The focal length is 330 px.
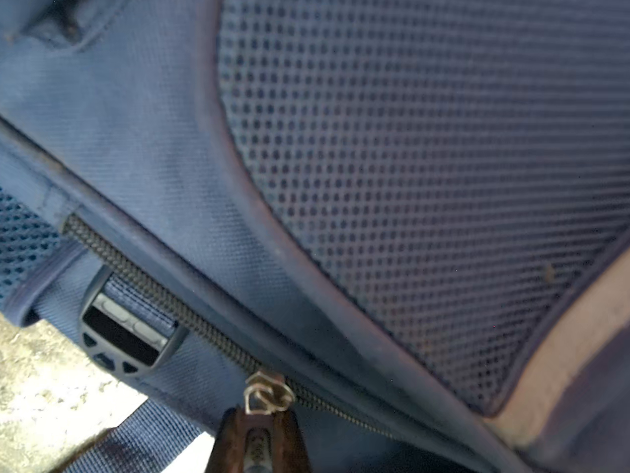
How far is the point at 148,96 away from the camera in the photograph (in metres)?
0.058

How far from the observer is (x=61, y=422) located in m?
0.120

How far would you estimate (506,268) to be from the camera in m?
0.082

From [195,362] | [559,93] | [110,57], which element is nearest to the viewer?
[110,57]

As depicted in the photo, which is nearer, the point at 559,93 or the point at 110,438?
the point at 559,93

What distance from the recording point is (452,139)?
0.239ft

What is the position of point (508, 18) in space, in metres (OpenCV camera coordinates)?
(0.036, -0.039, 0.071)

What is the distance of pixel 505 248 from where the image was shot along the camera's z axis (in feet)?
0.264

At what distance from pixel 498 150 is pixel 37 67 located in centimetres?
9.4

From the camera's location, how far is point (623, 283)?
0.082 metres

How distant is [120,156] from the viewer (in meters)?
0.062

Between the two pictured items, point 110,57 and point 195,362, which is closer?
point 110,57

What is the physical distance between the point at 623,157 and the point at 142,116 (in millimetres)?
98

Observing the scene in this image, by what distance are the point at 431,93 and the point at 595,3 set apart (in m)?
0.034

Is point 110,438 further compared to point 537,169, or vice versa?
point 110,438

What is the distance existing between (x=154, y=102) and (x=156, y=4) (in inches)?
0.59

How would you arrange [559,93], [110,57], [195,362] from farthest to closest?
[195,362] → [559,93] → [110,57]

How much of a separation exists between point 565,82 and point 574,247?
0.106 ft

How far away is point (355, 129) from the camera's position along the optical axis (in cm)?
6.6

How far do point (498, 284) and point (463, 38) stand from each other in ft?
0.158

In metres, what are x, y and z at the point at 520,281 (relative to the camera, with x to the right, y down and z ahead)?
(0.044, 0.009, 0.083)

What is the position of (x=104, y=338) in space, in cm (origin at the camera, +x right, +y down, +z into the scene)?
(-6.8, 3.1, 9.8)

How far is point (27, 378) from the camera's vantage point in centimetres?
11.7
